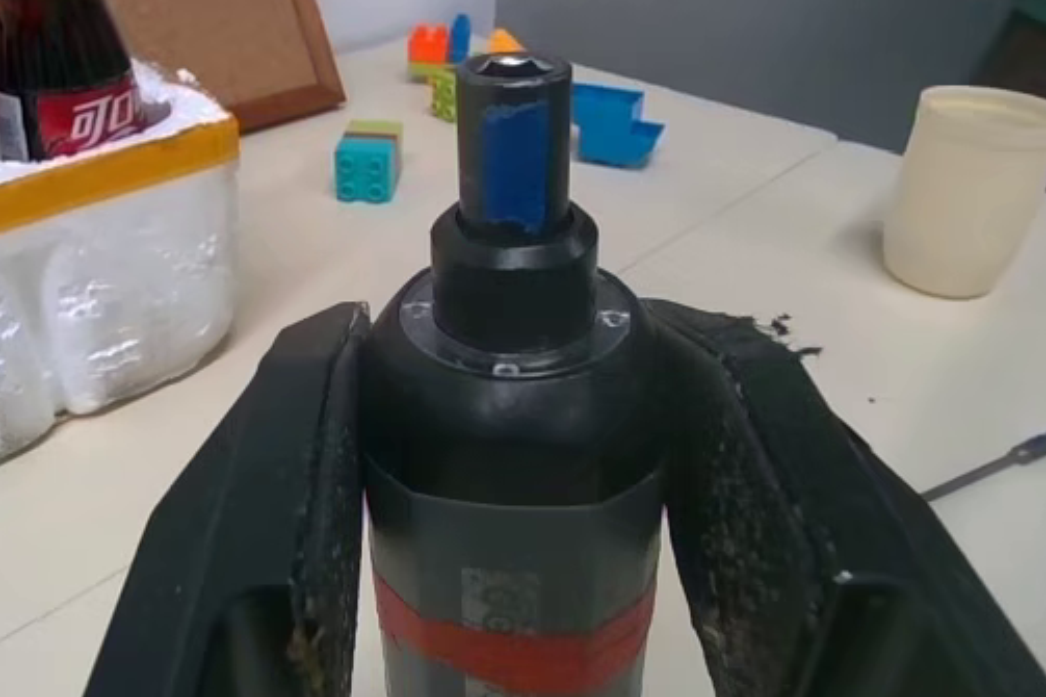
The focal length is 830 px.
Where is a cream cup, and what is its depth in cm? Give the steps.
Pixel: (976, 188)
Edge pixels: (940, 296), (1005, 90)
Size in pixels = √((1005 − 940)² + (296 − 90)²) = 216 px
Real size ≈ 9.9 cm
Distance from the camera = focal length × real size ÷ size in pixels = 830 × 9.9 ÷ 216 = 38.0 cm
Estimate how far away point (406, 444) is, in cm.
8.0
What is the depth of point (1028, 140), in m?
0.34
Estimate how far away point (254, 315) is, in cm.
36.4
